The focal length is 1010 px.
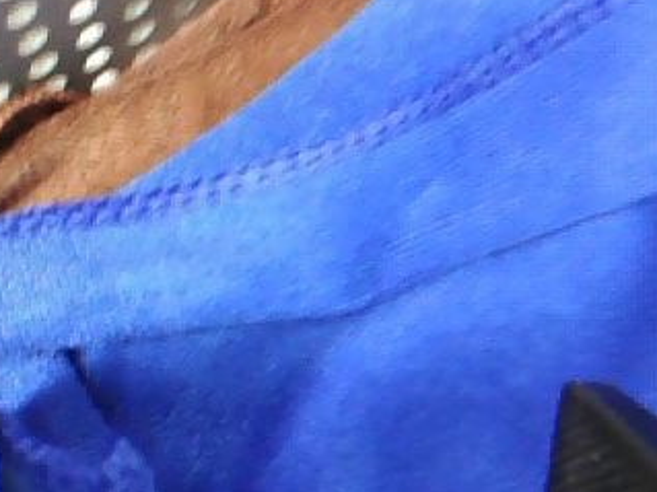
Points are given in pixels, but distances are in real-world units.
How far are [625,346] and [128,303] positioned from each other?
76 millimetres

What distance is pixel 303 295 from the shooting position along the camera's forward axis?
0.529 ft

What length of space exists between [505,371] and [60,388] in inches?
2.74

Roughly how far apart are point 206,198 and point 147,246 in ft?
0.040

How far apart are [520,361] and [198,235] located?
0.178 feet

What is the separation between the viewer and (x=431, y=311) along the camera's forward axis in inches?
6.43

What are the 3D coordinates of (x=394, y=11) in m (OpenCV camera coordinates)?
(0.011, -0.039, 0.169)

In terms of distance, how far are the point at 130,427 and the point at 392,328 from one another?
45 millimetres

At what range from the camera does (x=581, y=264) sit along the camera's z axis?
160mm

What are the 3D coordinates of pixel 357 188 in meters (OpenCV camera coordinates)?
(0.005, -0.009, 0.160)

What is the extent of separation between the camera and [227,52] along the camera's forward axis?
200 mm

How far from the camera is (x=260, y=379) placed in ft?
0.542

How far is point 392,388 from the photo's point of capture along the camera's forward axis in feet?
0.538

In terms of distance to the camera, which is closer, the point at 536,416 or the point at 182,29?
the point at 536,416

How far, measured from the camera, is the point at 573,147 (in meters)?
0.148

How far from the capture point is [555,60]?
5.83 inches

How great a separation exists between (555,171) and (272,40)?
0.073 m

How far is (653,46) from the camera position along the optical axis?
0.466 ft

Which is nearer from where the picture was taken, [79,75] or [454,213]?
[454,213]

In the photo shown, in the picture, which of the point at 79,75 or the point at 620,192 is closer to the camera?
the point at 620,192

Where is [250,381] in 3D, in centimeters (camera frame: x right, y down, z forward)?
(-1.3, 2.2, 16.5)
